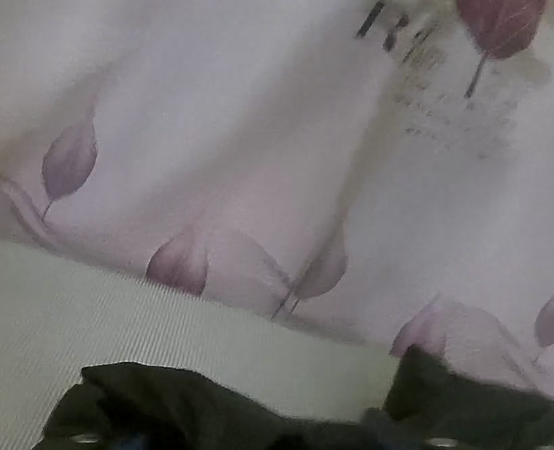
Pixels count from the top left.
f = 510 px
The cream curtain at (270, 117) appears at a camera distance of 40.6 cm.
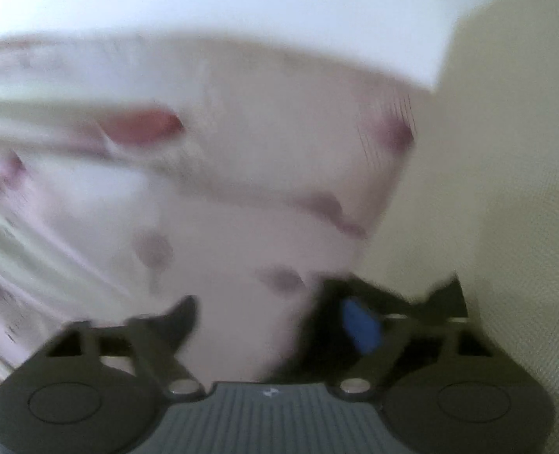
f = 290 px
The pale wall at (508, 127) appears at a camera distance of 17.8 cm.
